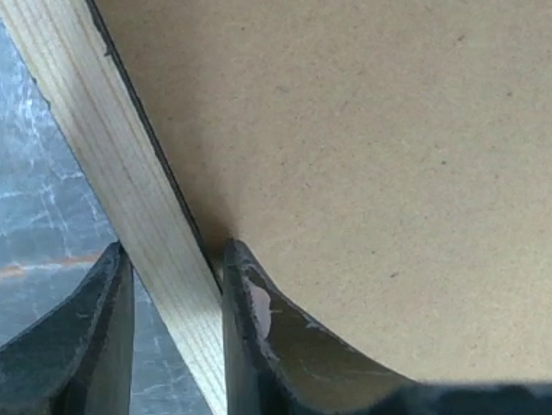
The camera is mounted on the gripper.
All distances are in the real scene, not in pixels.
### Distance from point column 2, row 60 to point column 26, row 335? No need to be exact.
roughly 109 mm

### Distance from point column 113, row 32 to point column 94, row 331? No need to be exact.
roughly 80 mm

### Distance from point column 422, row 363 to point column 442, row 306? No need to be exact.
roughly 23 mm

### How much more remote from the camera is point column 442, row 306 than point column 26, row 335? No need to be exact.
124 mm.

